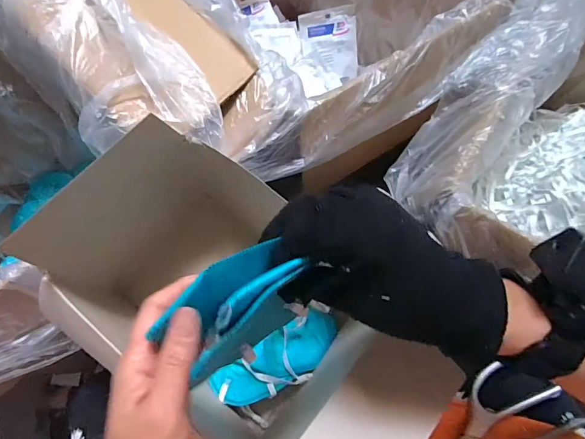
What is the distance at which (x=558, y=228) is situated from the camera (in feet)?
1.84

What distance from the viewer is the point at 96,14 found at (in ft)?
1.71

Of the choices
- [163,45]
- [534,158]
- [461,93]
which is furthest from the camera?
[534,158]

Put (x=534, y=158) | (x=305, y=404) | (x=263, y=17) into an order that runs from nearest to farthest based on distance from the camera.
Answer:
1. (x=305, y=404)
2. (x=534, y=158)
3. (x=263, y=17)

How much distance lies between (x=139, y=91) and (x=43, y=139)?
1.700ft

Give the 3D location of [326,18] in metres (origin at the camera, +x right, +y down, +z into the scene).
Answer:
(0.072, -0.454, 0.841)

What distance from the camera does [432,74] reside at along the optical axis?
0.57 meters

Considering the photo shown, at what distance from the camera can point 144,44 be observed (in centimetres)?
46.9

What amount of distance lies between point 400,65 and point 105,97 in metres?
0.41

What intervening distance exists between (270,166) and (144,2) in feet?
1.01

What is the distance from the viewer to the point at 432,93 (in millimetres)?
588

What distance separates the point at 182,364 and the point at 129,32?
0.45m

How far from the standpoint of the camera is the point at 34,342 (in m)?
0.44

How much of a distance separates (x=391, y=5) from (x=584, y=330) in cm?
72.8

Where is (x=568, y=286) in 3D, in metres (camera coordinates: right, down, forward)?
(0.153, 0.037, 0.236)

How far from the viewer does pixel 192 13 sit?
20.98 inches

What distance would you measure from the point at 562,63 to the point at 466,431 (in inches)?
18.92

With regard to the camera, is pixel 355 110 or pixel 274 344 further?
pixel 355 110

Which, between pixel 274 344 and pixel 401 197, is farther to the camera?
pixel 401 197

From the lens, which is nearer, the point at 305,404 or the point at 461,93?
the point at 305,404

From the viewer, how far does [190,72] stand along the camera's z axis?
1.616 feet

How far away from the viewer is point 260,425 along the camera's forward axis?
46.4 centimetres

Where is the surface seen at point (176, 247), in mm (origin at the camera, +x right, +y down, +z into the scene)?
(-170, 39, 530)
